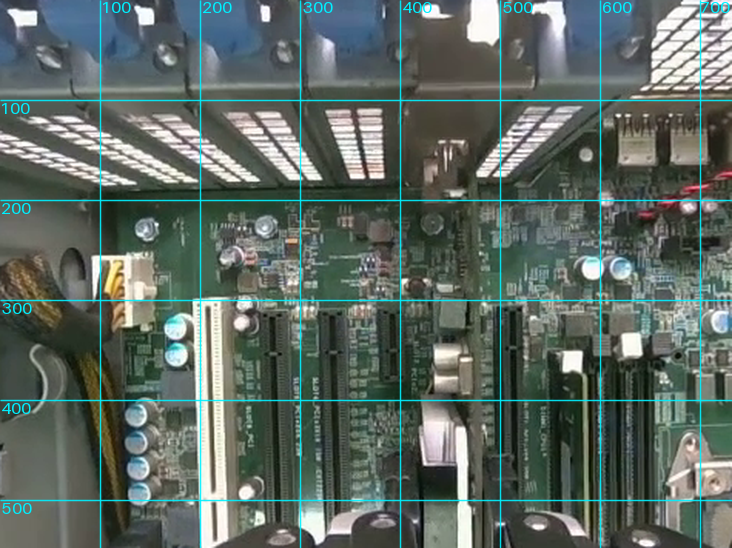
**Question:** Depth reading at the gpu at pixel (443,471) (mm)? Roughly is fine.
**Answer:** 136mm

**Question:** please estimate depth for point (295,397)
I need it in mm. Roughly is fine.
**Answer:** 217mm

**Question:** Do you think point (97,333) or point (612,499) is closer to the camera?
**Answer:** point (97,333)

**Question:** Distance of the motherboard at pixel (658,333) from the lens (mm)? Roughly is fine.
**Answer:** 193mm

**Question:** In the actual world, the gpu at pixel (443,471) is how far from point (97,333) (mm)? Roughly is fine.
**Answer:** 100mm

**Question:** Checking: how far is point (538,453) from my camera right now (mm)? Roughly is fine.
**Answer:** 213mm

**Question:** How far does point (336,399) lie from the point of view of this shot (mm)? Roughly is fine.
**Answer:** 215mm

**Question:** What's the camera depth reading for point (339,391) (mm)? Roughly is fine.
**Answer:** 215mm

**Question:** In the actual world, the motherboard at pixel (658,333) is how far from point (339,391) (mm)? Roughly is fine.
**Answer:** 110mm

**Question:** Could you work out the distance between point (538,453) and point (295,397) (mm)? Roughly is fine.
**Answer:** 90mm

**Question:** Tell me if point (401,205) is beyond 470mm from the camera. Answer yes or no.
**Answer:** no

